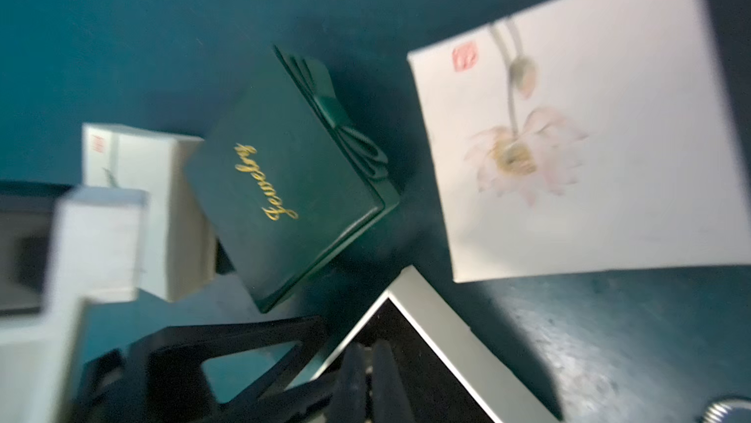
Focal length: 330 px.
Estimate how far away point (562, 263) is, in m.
0.13
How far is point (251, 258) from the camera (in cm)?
15.8
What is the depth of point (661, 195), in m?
0.11
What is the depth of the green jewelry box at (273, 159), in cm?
14.8
